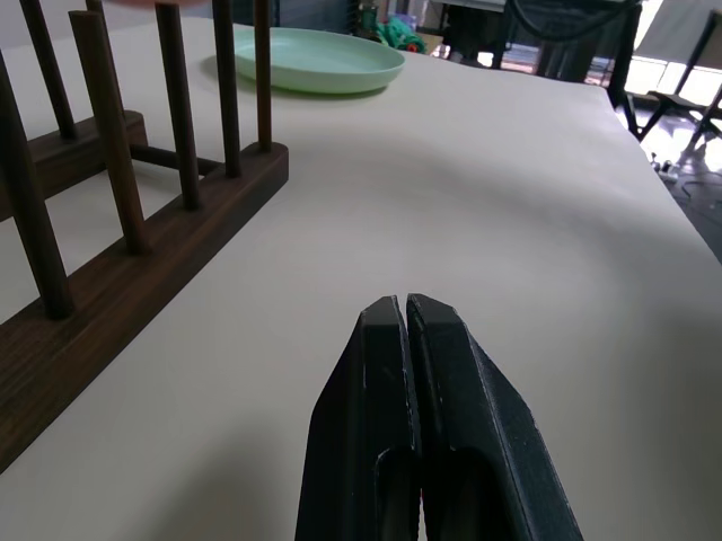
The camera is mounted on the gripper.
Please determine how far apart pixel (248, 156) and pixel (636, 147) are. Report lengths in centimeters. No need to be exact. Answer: Roughly 38 centimeters.
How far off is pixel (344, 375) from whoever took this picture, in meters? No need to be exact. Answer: Roughly 0.07 meters from the viewpoint.
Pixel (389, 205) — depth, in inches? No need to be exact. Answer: 11 inches.
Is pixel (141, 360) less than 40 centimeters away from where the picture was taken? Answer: yes
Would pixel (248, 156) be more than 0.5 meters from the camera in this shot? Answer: no
